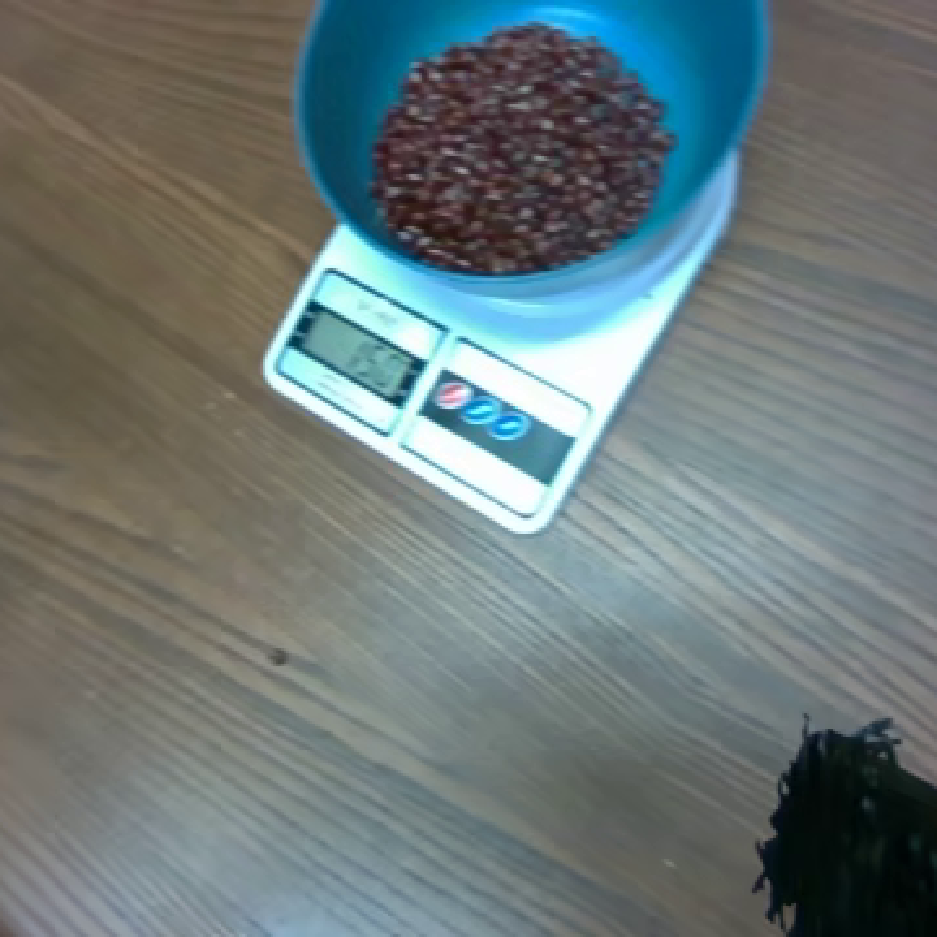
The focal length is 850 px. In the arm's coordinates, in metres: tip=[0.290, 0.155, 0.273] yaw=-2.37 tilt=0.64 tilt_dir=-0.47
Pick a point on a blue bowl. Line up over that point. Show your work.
Blue bowl: at (691, 42)
Going straight down, the gripper lands at: (536, 652)
Offset right in the image: about 0.070 m
Offset up in the image: about 0.236 m
Image right, in the arm's axes = (cos(yaw), sin(yaw)) = (cos(-2.37), sin(-2.37)) = (-0.717, -0.697)
Image up, in the arm's axes = (-sin(yaw), cos(yaw)) = (0.697, -0.717)
Move = offset right * image right + offset up * image up = 0.070 * (-0.717, -0.697) + 0.236 * (0.697, -0.717) = (0.114, -0.218) m
New position = tip + move = (0.290, 0.155) + (0.114, -0.218) = (0.404, -0.063) m
Distance to move = sqrt(0.114^2 + (-0.218)^2) = 0.246 m
Lined up before the move (within 0.02 m)? 0.246 >= 0.02, so no
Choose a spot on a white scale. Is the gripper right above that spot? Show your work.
White scale: at (472, 378)
Going straight down, the gripper lands at: (536, 652)
Offset right in the image: about -0.024 m
Offset up in the image: about 0.118 m
Image right, in the arm's axes = (cos(yaw), sin(yaw)) = (cos(-2.37), sin(-2.37)) = (-0.717, -0.697)
Image up, in the arm's axes = (-sin(yaw), cos(yaw)) = (0.697, -0.717)
Move = offset right * image right + offset up * image up = -0.024 * (-0.717, -0.697) + 0.118 * (0.697, -0.717) = (0.099, -0.068) m
New position = tip + move = (0.290, 0.155) + (0.099, -0.068) = (0.389, 0.087) m
Distance to move = sqrt(0.099^2 + (-0.068)^2) = 0.120 m
Lined up (within 0.02 m)? 0.120 >= 0.02, so no
